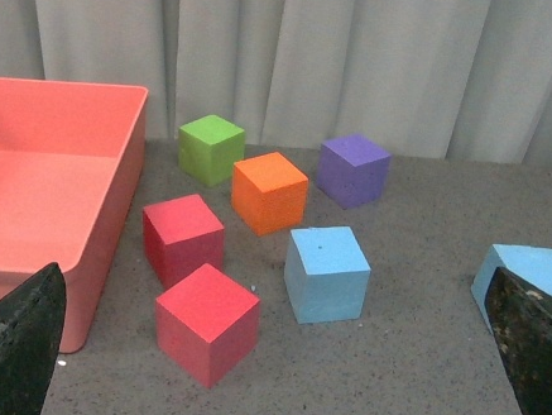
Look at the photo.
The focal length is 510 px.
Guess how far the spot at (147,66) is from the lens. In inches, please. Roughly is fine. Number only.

26

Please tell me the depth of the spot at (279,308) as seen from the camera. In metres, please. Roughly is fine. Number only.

0.47

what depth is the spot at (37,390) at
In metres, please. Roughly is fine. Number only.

0.08

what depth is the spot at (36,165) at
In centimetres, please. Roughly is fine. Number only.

61

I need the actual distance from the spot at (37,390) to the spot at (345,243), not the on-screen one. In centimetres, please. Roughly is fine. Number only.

39

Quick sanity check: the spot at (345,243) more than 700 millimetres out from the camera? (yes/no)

no

